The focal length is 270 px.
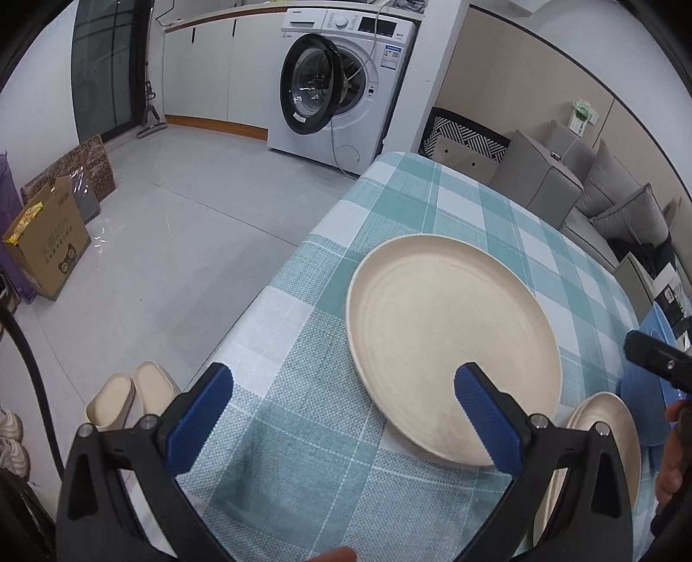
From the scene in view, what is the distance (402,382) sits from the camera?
0.167 metres

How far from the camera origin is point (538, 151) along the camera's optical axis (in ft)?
2.577

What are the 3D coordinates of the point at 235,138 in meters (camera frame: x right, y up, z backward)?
(-0.704, 0.965, -1.413)

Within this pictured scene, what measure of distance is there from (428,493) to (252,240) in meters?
0.891

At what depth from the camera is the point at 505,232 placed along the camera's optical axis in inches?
13.41

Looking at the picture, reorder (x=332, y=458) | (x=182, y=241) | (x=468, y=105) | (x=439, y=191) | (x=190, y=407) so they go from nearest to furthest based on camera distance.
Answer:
(x=190, y=407), (x=332, y=458), (x=439, y=191), (x=182, y=241), (x=468, y=105)

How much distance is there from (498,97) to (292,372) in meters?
1.768

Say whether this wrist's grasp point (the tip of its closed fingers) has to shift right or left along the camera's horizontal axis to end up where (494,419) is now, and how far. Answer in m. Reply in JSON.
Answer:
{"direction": "right", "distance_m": 0.053}

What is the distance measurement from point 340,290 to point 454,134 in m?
1.640

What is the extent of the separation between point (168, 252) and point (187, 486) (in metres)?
0.881

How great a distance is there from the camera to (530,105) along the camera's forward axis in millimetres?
994

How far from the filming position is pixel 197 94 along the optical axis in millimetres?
1269

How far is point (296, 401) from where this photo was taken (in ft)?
0.483

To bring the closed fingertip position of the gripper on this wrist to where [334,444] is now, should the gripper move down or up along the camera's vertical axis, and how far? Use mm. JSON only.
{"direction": "down", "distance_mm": 56}

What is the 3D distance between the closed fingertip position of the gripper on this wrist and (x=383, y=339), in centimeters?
5.9

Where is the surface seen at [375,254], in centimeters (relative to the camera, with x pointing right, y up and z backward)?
(2.3, 2.6, -20.2)

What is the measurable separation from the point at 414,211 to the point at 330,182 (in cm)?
101.4

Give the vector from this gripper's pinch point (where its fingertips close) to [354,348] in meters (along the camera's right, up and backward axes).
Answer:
(0.006, 0.001, -0.016)

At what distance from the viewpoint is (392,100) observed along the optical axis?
0.957 meters

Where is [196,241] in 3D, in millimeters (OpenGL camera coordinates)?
(-523, 163, -822)

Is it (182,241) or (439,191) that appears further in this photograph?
(182,241)

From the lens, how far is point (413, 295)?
0.211 metres

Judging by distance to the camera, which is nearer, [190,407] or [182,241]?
[190,407]

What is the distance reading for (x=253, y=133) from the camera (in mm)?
1407

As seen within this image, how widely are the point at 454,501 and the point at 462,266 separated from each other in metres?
0.205

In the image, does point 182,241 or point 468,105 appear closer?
point 182,241

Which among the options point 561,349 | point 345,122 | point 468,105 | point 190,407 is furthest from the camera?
point 468,105
